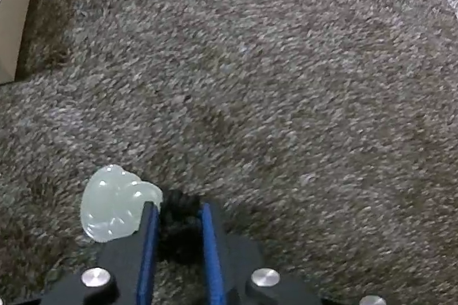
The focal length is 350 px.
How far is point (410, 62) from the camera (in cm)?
16.3
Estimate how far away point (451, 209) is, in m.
0.122
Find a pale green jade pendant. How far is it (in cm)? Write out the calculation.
Location: (115, 208)
Endpoints: (97, 242), (135, 174)
Size in the image = √((135 − 97)² + (242 − 174)²) = 78 px
Actual size ≈ 3.1 cm
Depth = focal length × actual size / size in the image = 350 × 3.1 / 78 = 13.9 cm
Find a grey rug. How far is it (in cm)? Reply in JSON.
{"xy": [264, 40], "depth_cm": 17.8}
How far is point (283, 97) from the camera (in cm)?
16.0
